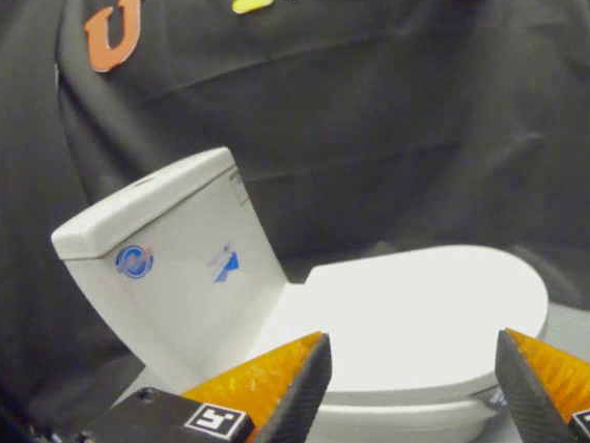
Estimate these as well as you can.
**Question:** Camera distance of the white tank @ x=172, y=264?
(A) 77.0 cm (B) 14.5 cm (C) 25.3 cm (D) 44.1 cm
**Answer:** D

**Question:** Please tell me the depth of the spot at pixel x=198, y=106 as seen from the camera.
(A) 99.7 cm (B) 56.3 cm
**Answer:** A

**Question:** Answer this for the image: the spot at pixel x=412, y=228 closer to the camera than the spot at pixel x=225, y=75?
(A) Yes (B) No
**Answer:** B

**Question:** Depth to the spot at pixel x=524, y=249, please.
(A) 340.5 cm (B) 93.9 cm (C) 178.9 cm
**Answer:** B

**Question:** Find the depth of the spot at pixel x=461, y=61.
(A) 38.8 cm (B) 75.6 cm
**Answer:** B

